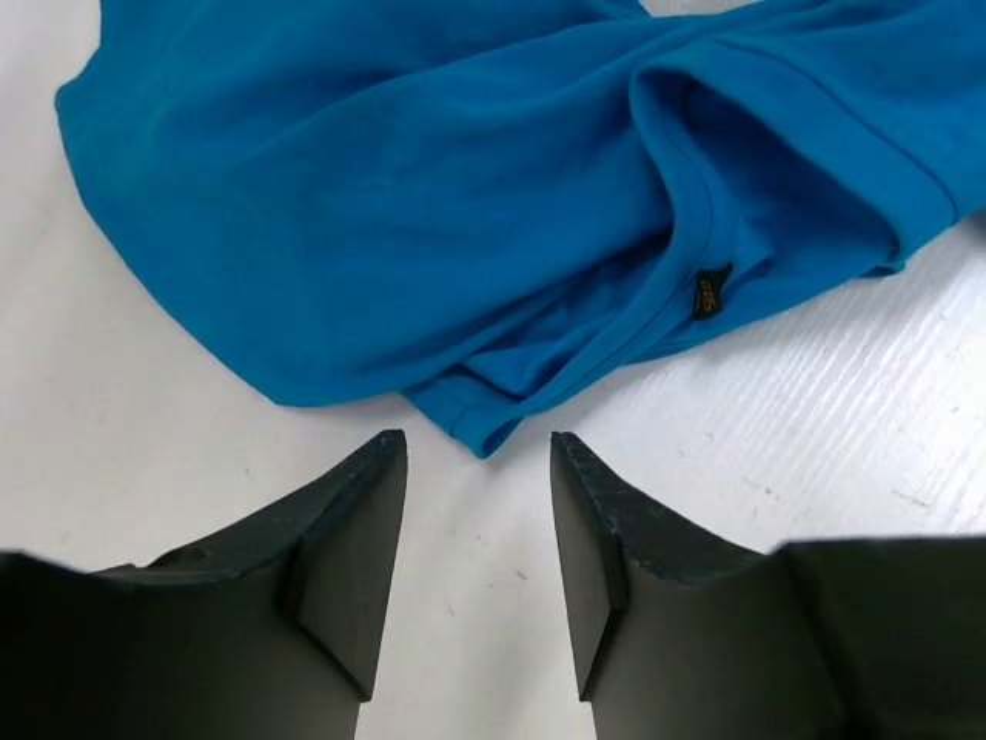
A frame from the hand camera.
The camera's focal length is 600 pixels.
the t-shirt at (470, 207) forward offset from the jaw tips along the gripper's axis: 96 millimeters
